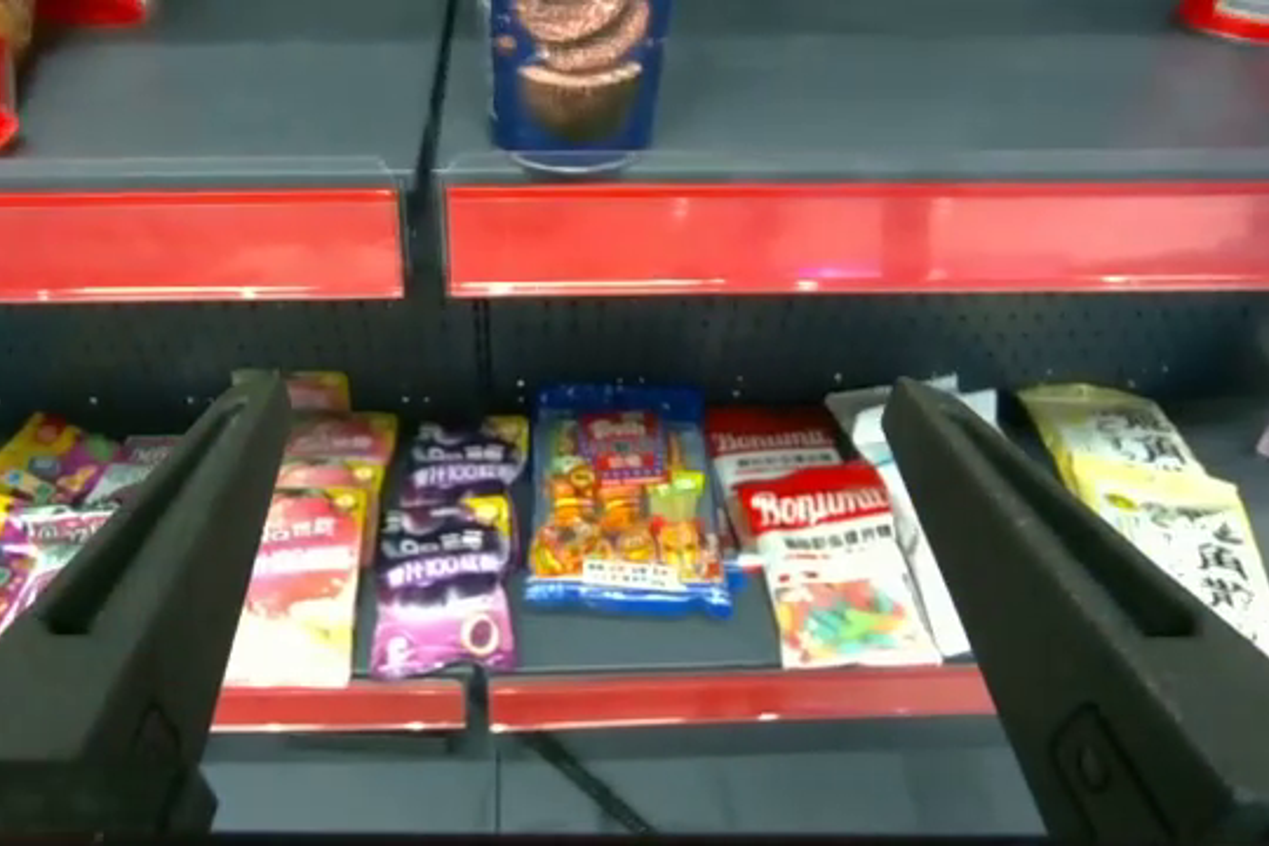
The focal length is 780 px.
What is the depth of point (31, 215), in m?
0.288
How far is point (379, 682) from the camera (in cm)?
59.3
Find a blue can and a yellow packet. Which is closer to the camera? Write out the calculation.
Blue can: at (574, 48), depth ~ 25.5 cm
Yellow packet: at (1176, 513), depth ~ 67.4 cm
Depths: 25.5 < 67.4
Answer: blue can
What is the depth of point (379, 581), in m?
0.638
